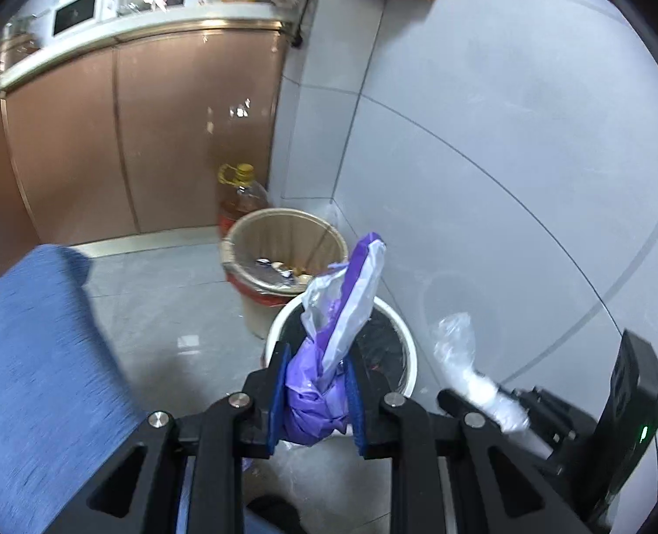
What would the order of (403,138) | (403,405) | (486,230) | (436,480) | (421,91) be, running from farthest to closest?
(403,138) > (421,91) > (486,230) > (403,405) > (436,480)

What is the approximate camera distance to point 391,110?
0.439m

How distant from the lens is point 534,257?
0.240 meters

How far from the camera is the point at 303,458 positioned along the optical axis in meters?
0.502

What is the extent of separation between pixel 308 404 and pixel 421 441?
0.151 ft

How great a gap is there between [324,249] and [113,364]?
56.2cm

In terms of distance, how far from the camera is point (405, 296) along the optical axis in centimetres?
48.2

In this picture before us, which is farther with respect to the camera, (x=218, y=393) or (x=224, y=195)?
(x=224, y=195)

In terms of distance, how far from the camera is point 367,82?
0.489 metres

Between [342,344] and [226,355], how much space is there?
2.145 ft

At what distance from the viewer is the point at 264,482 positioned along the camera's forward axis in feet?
1.397

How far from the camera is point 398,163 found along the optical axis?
1.487 feet

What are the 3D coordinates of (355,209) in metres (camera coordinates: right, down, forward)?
(0.064, -0.135, 0.622)

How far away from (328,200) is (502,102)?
54.0 centimetres

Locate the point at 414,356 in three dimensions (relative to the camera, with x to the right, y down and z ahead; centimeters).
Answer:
(14.7, 15.0, 42.3)

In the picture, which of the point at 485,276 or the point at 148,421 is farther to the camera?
the point at 485,276

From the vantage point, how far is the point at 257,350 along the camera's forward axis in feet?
2.247

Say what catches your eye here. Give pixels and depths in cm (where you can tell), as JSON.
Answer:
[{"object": "blue-towelled table", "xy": [37, 378]}, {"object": "brown cabinets", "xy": [168, 129], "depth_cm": 56.3}, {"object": "clear bag", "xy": [461, 351]}, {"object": "yellow cap", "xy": [244, 172], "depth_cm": 65.3}, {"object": "black liner", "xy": [381, 348], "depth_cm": 48.7}]
